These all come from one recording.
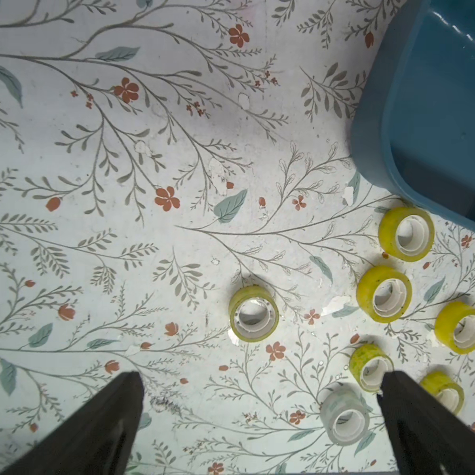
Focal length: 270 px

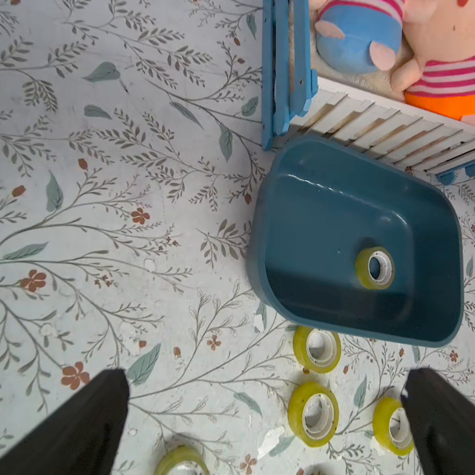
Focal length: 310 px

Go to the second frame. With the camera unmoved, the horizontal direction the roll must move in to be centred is left.
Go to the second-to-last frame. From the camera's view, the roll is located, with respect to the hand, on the right.
